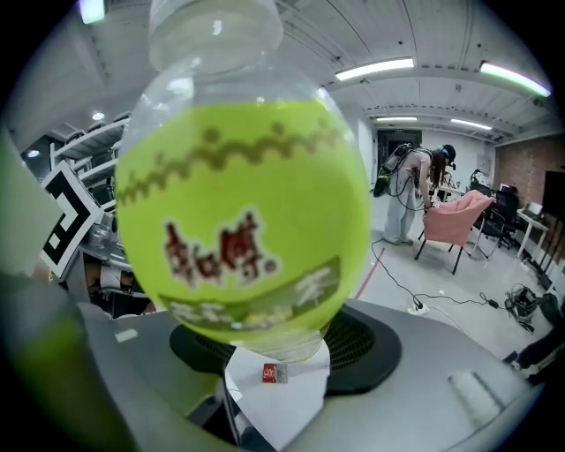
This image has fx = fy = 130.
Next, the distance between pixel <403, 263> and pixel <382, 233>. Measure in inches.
27.7 inches

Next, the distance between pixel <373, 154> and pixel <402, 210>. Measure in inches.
168.9 inches

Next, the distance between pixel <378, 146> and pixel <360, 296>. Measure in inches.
245.2 inches

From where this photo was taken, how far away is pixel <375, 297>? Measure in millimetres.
851 millimetres

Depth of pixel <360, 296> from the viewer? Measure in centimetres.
90.2 centimetres

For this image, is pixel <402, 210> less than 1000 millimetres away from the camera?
No

